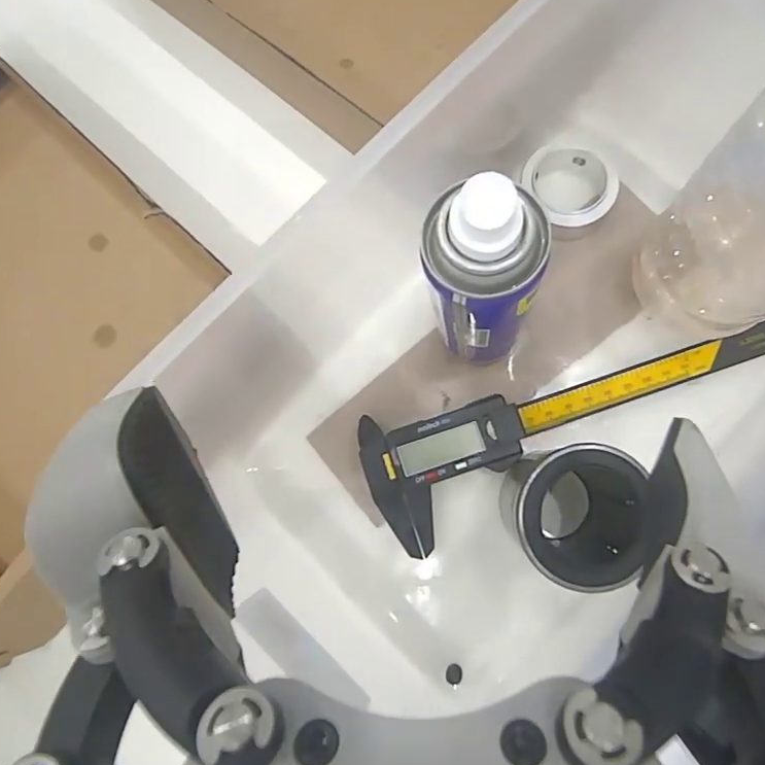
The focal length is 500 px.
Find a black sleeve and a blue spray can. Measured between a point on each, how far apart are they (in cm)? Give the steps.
Black sleeve: pixel (584, 515), depth ≈ 23.3 cm
Blue spray can: pixel (481, 283), depth ≈ 15.9 cm
Gap in the image plane ≈ 11.0 cm
Depth gap = 23.3 − 15.9 = 7.4 cm
Straight-line distance = √(gap in the image plane² + depth gap²) = √(11.0² + 7.4²) = 13.3 cm
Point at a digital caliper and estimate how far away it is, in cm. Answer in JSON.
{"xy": [491, 443], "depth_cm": 22.9}
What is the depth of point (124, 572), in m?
0.080
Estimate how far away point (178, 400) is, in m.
0.185
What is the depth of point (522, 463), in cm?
22.3
